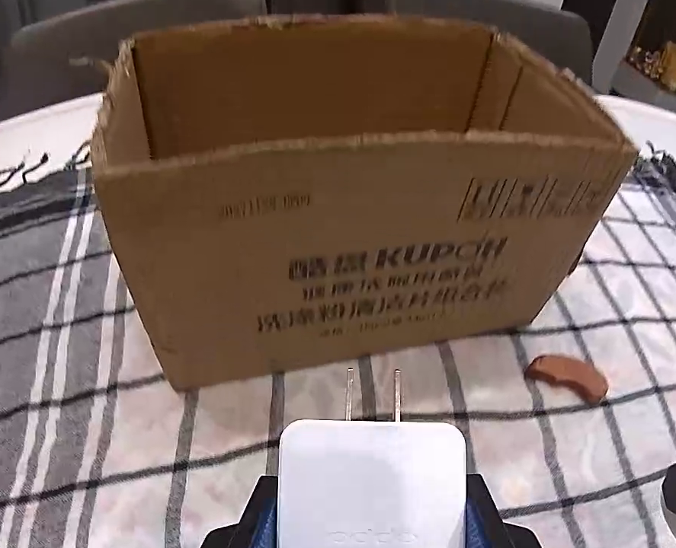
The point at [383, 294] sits 8.7 inches from the camera.
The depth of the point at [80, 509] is 7.7 inches.
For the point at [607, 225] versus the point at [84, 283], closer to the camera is the point at [84, 283].
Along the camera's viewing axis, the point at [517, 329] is 11.5 inches out.
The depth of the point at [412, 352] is 10.8 inches.
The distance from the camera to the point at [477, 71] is 11.6 inches.
